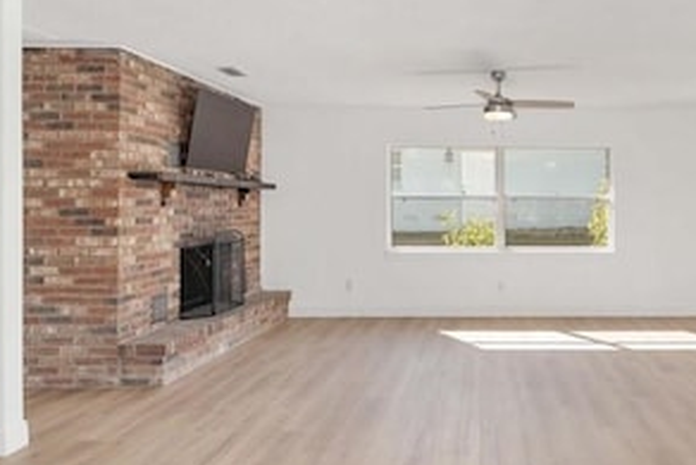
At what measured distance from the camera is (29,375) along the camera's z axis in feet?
18.5

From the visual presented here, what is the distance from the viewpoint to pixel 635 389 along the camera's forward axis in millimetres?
4543

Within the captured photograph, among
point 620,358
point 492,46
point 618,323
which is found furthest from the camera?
point 618,323

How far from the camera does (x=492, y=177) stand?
804 cm

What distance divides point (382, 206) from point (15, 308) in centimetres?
461

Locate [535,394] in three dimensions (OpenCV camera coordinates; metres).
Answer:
(1.36, 1.17, 4.58)

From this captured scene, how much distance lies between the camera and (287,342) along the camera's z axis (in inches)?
273

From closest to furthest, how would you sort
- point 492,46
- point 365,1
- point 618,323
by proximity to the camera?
point 365,1 < point 492,46 < point 618,323

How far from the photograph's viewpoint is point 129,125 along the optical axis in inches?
220

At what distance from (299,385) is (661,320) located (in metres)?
4.46

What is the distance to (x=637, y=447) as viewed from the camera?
347 cm

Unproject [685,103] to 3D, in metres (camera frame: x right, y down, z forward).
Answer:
(3.94, -1.51, 6.97)

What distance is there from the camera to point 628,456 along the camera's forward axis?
335cm

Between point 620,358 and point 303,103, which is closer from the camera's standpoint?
point 620,358

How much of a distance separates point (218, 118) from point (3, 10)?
2.84m

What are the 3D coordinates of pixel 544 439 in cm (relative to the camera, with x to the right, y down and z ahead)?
(115, 120, 368)

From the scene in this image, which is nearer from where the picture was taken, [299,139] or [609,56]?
[609,56]

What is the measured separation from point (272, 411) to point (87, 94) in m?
2.78

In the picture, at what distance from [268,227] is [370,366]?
3212 mm

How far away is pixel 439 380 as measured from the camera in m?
5.12

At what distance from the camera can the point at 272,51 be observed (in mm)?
5215

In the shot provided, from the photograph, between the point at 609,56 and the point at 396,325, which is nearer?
the point at 609,56

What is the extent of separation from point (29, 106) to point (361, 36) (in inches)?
102
